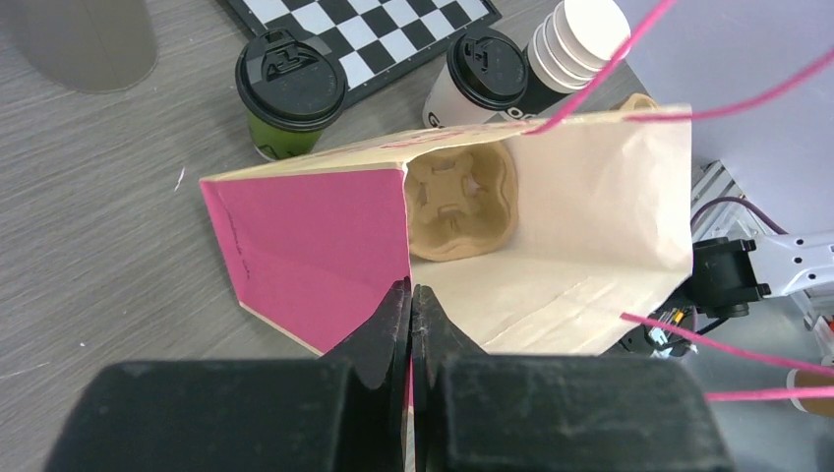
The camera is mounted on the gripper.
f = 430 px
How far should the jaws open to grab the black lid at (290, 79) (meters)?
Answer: 0.086
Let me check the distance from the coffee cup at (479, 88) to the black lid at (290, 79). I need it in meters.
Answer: 0.178
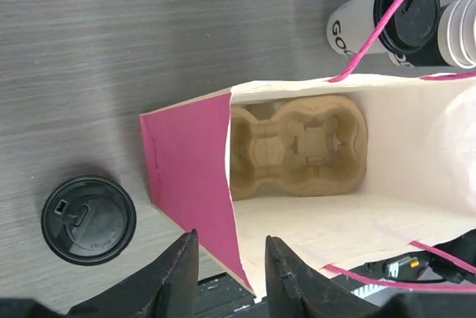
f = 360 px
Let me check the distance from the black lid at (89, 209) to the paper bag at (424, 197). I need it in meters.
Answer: 0.328
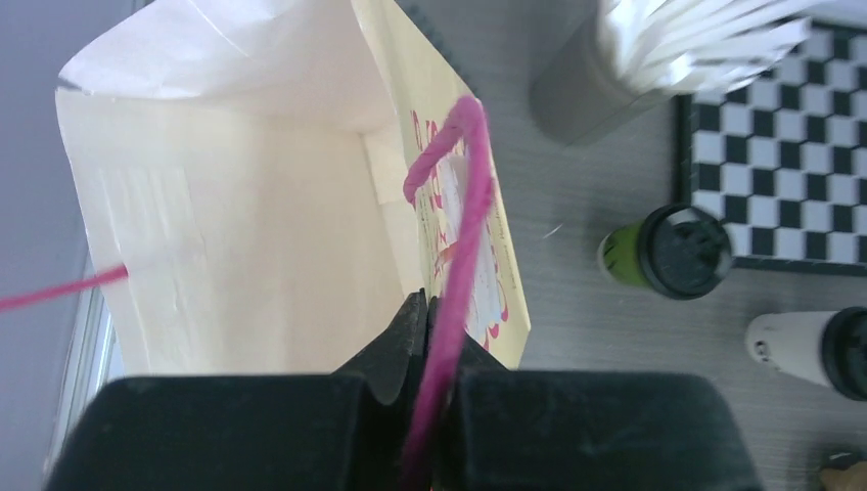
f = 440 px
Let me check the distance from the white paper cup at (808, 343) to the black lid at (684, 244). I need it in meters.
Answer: 0.182
